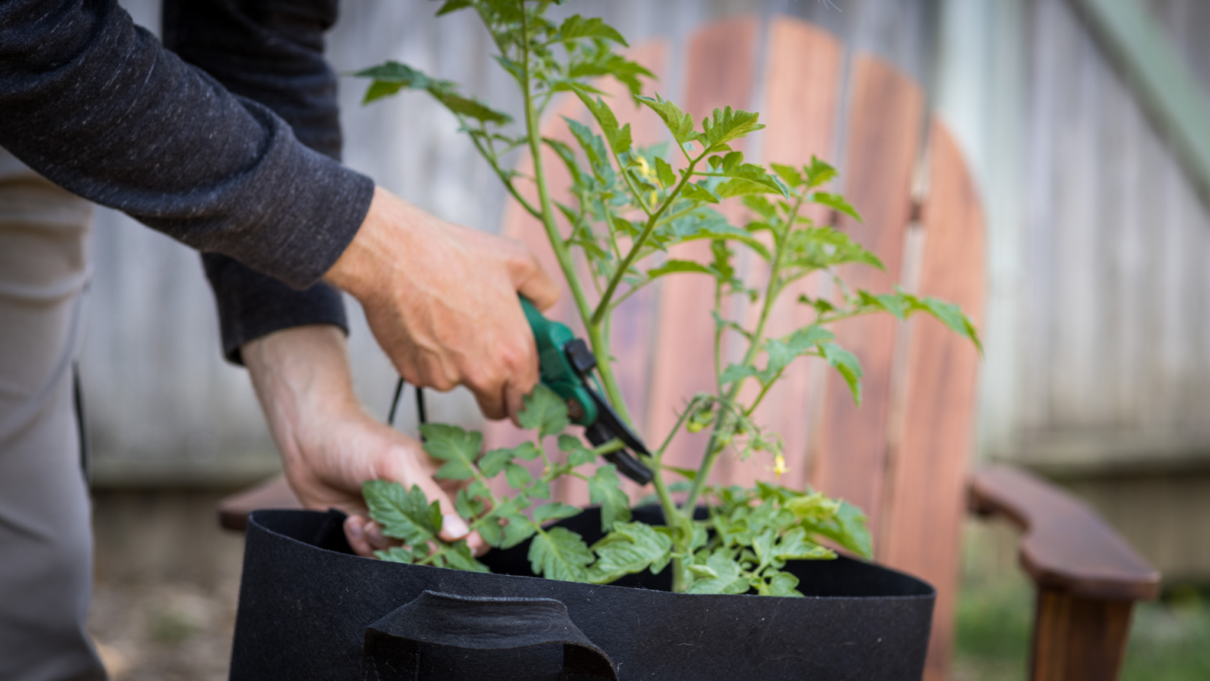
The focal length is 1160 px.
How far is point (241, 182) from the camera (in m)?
0.626
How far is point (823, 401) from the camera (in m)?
1.279
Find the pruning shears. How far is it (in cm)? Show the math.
Location: (585, 393)
Edges: (521, 298), (643, 482)
Span in pixels = sqrt((643 - 521)^2 + (482 - 298)^2) = 221 px
Real span ≈ 14.1 cm
Depth = focal length * real span / span in pixels = 1160 * 14.1 / 221 = 74.0 cm
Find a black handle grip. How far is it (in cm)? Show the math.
Location: (477, 633)
Edges: (366, 633), (608, 657)
Span in pixels = sqrt((608 - 366)^2 + (657 - 633)^2) = 243 px
Real span ≈ 11.7 cm
Depth = focal length * real span / span in pixels = 1160 * 11.7 / 243 = 55.9 cm
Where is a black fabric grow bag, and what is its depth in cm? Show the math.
Location: (556, 620)
Edges: (241, 606), (928, 630)
Span in pixels = sqrt((928 - 241)^2 + (630 - 606)^2) = 687 px
Real span ≈ 35.1 cm
Depth = focal length * real span / span in pixels = 1160 * 35.1 / 687 = 59.3 cm
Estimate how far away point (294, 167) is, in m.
0.646
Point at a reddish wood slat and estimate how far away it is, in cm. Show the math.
Location: (937, 398)
Edges: (927, 674), (946, 131)
Span in pixels = sqrt((946 - 927)^2 + (674 - 131)^2) = 543 px
Real span ≈ 58.5 cm
Depth = focal length * real span / span in pixels = 1160 * 58.5 / 543 = 125.0 cm
